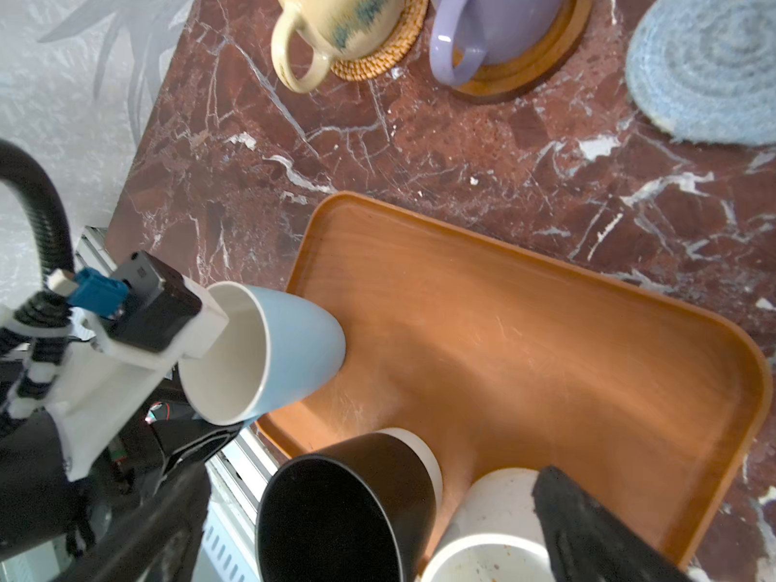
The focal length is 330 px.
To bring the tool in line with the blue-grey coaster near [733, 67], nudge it right.
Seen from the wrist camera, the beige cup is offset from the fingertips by 12 millimeters to the left.
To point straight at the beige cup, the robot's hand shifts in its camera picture up.
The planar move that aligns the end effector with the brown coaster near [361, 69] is 1 millimeter to the left and 124 millimeters up.
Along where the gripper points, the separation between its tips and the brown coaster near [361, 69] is 295 millimeters.
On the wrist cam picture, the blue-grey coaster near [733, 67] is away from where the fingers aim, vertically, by 110 millimeters up.
